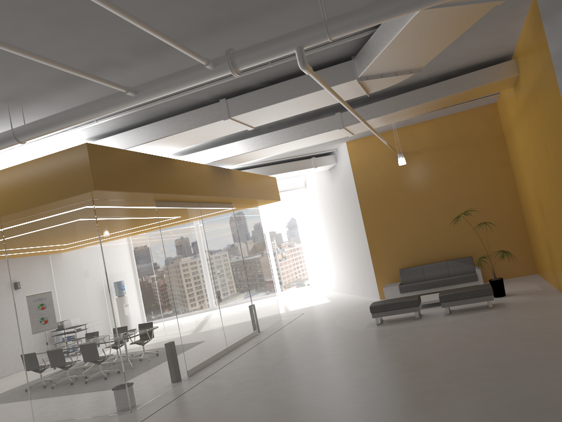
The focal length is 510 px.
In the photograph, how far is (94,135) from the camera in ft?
29.1

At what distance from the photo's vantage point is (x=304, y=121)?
10963 millimetres

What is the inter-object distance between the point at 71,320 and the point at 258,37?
17.1 feet

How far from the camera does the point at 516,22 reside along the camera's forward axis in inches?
296

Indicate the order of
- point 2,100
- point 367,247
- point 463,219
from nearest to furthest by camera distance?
1. point 2,100
2. point 463,219
3. point 367,247

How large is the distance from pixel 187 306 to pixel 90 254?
2518 millimetres

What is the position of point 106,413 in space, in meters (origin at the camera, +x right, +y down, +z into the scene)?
(-2.66, 3.08, 7.83)

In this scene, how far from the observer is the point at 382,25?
626 cm

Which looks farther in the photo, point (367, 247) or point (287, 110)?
point (367, 247)

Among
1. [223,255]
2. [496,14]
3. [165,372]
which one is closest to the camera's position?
[496,14]

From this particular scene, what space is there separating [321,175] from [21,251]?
1083 cm

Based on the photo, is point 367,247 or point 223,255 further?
point 367,247

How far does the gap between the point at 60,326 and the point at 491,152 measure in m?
10.8

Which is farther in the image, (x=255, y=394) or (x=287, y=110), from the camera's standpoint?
(x=287, y=110)

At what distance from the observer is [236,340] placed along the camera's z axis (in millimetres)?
11445

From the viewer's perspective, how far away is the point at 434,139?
13650 mm

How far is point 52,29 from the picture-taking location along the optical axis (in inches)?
198

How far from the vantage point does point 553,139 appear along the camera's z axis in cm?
749

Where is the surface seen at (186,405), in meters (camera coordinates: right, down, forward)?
(-1.37, 2.83, 7.46)

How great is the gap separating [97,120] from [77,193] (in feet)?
4.49

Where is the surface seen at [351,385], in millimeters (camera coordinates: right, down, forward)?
(926, 2301, 6754)

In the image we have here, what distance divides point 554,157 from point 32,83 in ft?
24.0

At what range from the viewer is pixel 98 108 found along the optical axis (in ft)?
20.1
